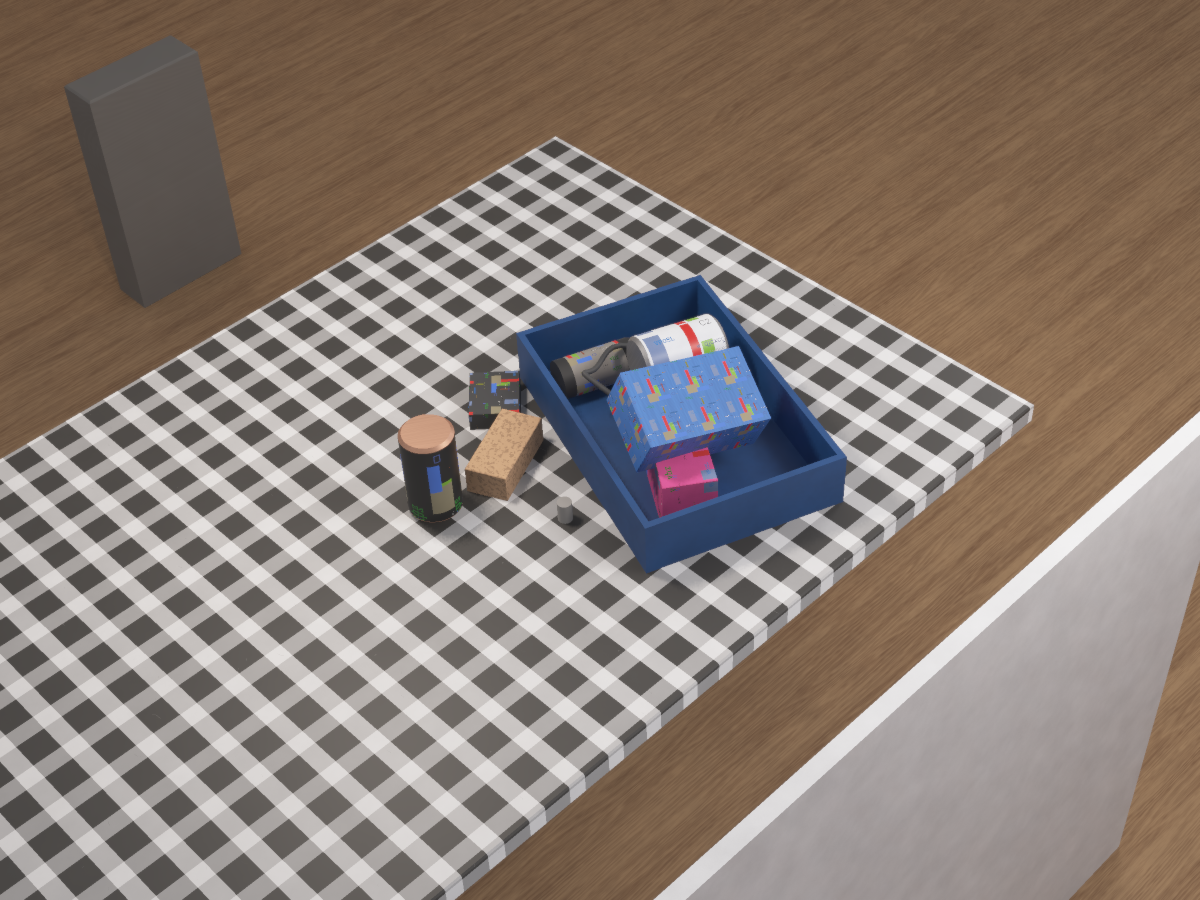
**Question:** At what distance from the camera does the box seen at (504, 454) appear? In meters, please. Use a full sentence.
**Answer:** From the viewpoint of this photo, the box seen at (504, 454) is 2.20m away.

**Question:** Which is the closer of the two, point (610, 380) or point (915, 539)? Use a full sentence.
**Answer:** When point (610, 380) and point (915, 539) are compared by distance to the camera, the closer is point (610, 380).

**Question:** Checking: how far is point (729, 284) from my camera right now? In meters, please. Tell me briefly.
**Answer:** The z-distance from the camera to point (729, 284) is 2.48m.

**Question:** Depth difference? point (623, 227) vs. point (698, 477). In meters, please. Tell me briefly.
**Answer:** Along the viewing axis, point (623, 227) lies beyond point (698, 477) by 0.47m.

**Question:** Could you work out the distance between point (729, 284) and the box seen at (504, 454)? In meters, please. Use a full sentence.
**Answer:** The straight-line distance between point (729, 284) and the box seen at (504, 454) is 0.46m.

